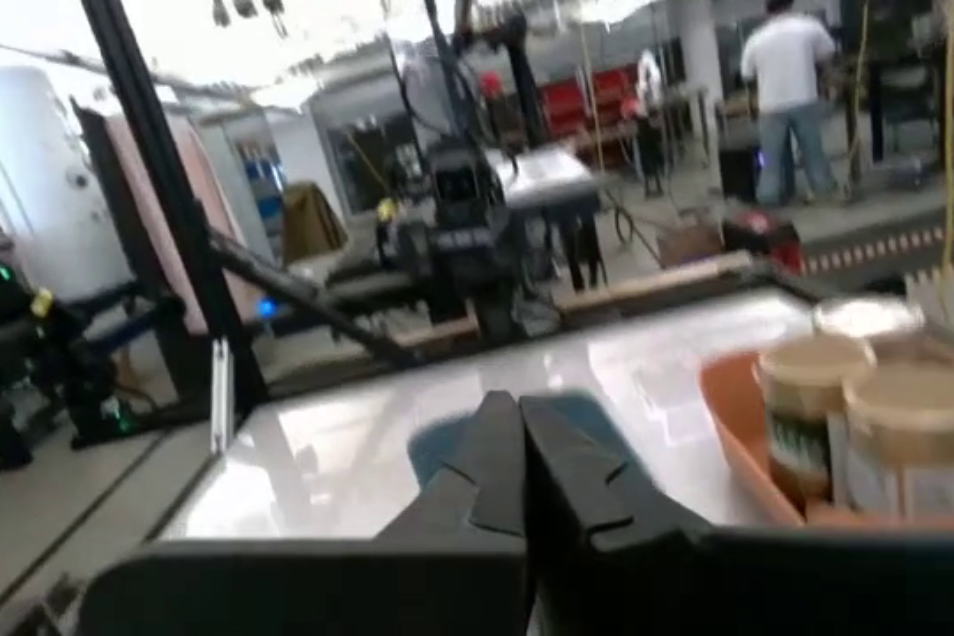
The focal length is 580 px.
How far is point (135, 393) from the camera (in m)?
1.200
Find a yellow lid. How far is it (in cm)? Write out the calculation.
Location: (825, 359)
Endpoints: (758, 367), (873, 355)
Size in the image = √((873 - 758)² + (367 - 355)²) = 116 px
Real size ≈ 6.5 cm
Depth = focal length · real size / size in the image = 580 · 6.5 / 116 = 32.5 cm
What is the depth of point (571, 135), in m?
4.061
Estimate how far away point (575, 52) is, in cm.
394.2
